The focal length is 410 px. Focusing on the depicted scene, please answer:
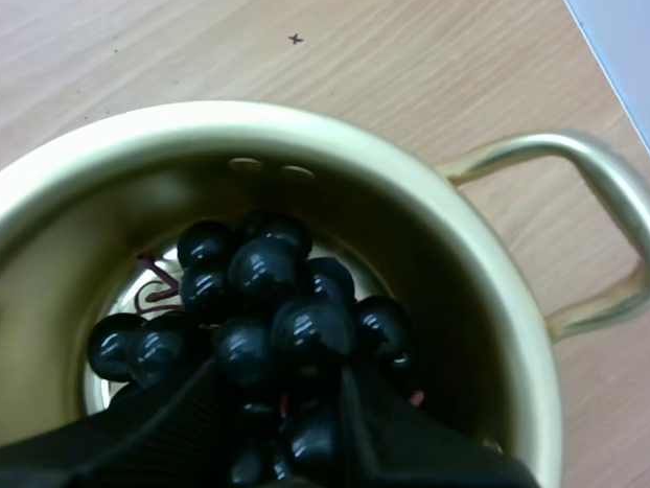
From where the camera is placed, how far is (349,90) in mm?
170

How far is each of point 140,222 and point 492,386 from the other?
116 mm

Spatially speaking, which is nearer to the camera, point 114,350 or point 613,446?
point 114,350

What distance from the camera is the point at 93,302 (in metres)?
0.145

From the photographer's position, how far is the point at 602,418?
0.179m

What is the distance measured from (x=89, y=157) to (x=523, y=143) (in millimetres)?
97

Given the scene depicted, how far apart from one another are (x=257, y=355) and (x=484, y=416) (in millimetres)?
67

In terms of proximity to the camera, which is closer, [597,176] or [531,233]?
[597,176]

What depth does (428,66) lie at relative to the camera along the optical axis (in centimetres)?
17.4

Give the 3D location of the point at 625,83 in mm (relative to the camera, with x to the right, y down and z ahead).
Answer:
(136, -73, 181)

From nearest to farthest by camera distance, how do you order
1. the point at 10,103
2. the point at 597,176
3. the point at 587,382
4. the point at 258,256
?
the point at 597,176
the point at 258,256
the point at 10,103
the point at 587,382

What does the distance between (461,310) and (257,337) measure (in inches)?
2.22

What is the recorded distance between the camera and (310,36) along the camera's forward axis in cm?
16.9

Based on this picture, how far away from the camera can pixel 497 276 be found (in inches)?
3.90

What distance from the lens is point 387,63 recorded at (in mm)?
172

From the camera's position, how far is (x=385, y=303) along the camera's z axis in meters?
0.117

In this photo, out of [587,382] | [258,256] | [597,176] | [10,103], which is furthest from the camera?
[587,382]

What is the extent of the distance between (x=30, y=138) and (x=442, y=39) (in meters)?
0.172

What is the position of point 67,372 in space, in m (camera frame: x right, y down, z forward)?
(-0.091, 0.045, 0.142)

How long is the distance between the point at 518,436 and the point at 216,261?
9.5 cm

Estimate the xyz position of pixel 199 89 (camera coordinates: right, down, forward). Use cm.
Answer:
(-5.1, -6.2, 16.4)

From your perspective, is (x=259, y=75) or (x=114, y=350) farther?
(x=259, y=75)

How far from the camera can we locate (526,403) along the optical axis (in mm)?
100
